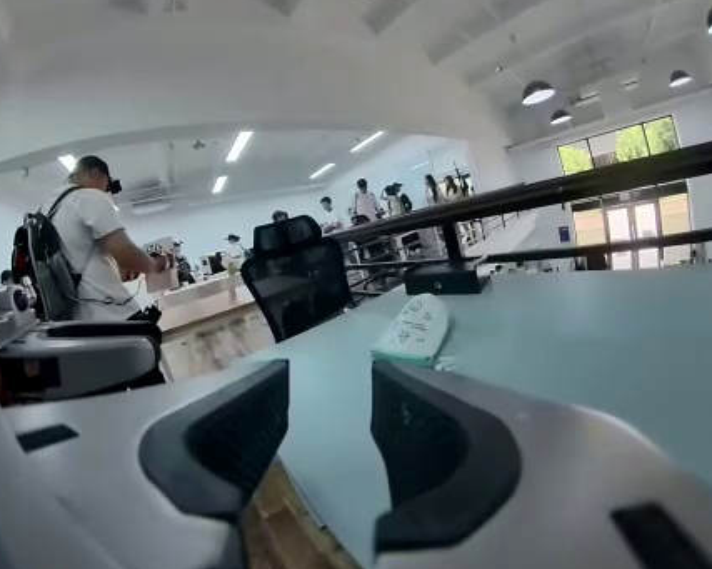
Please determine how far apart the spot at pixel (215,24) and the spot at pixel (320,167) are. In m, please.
3.92 m
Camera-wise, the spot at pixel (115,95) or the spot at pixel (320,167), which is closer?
the spot at pixel (115,95)
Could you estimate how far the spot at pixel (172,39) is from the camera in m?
1.25 m
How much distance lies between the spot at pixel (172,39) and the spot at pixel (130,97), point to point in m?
0.78 m
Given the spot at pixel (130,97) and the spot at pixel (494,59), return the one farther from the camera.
the spot at pixel (494,59)
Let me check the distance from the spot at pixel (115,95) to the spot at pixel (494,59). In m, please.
5.62 m
